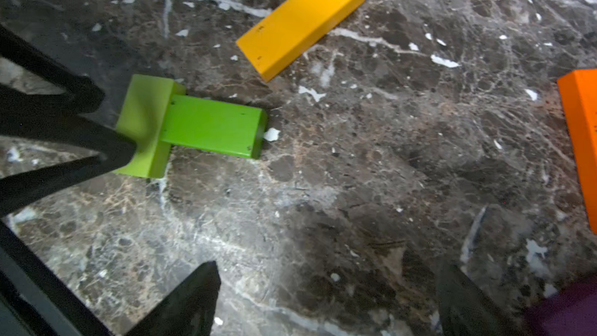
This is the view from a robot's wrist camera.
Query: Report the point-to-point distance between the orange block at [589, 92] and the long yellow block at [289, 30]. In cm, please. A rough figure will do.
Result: 18 cm.
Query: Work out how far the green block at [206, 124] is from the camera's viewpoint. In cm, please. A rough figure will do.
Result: 15 cm.
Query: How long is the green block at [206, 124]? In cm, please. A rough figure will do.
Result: 6 cm.
